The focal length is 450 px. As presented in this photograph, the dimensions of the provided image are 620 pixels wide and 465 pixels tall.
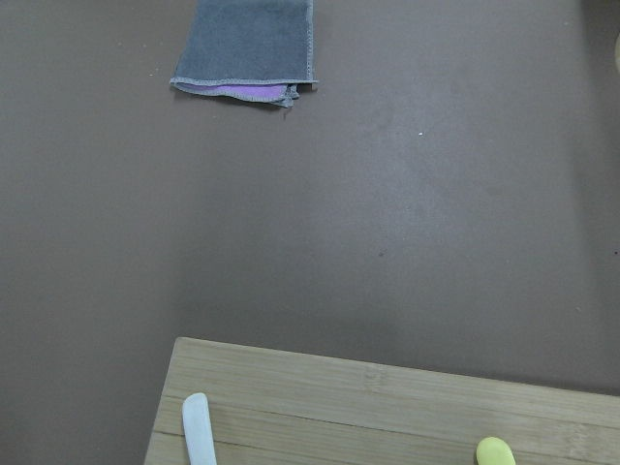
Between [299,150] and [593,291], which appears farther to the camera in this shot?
[299,150]

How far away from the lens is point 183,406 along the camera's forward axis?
294 mm

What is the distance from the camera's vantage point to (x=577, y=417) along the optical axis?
0.958 feet

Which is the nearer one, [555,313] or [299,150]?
[555,313]

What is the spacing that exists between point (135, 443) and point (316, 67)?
35.7 centimetres

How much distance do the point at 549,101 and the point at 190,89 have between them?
0.34 meters

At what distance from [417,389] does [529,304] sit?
11.4 centimetres

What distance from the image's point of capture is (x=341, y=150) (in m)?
0.40

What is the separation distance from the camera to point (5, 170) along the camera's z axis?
404 mm

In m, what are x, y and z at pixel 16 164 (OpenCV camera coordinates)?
(-0.268, -0.061, 0.406)

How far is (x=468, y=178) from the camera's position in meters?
0.39

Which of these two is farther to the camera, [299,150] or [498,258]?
[299,150]

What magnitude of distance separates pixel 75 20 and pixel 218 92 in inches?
7.69

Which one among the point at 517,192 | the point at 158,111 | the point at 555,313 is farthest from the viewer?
the point at 158,111

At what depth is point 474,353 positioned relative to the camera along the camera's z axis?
328 millimetres

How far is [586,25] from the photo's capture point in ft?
1.47

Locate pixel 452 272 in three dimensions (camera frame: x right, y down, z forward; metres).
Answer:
(0.111, 0.033, 0.352)

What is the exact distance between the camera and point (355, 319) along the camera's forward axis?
1.117ft

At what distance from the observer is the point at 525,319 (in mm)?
336

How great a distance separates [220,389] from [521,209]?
0.906 feet

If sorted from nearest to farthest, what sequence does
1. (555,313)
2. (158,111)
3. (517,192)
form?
(555,313), (517,192), (158,111)

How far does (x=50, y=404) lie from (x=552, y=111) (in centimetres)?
47.9

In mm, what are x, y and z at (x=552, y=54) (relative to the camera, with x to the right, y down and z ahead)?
(235, -171, 434)
